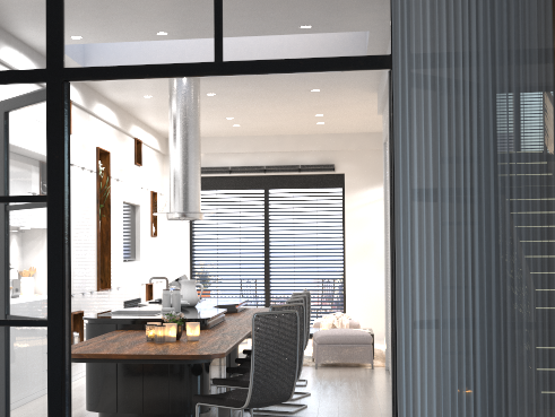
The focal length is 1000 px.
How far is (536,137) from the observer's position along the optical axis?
3688mm

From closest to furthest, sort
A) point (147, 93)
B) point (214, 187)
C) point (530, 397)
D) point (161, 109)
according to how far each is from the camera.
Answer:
1. point (530, 397)
2. point (147, 93)
3. point (161, 109)
4. point (214, 187)

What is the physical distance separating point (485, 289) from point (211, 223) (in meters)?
13.3

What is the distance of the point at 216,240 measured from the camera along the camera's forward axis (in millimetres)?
17007

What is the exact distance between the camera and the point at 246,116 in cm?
1436

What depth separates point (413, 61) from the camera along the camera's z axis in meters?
3.73

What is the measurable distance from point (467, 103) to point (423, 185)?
33 centimetres

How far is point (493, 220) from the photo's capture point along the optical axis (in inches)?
145

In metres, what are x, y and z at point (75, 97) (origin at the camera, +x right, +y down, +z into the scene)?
(-2.22, -1.22, 10.87)

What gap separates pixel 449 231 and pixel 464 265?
13 centimetres

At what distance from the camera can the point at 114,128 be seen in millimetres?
13057

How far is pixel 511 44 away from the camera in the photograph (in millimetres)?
3707

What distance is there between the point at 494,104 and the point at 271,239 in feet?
43.6

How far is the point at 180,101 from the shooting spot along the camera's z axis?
10.7m

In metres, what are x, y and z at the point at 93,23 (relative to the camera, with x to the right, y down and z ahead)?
(-0.76, -0.76, 4.08)

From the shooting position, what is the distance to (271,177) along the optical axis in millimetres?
16742

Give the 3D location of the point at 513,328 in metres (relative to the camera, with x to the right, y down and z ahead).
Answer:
(0.84, 0.43, 3.68)

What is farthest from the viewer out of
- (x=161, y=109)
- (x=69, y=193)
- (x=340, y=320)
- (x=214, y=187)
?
(x=214, y=187)

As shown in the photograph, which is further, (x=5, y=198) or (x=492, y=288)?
(x=5, y=198)

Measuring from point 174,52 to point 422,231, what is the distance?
123 cm

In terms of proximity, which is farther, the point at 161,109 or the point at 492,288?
the point at 161,109

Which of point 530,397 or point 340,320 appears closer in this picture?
point 530,397

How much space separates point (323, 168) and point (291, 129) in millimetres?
1031
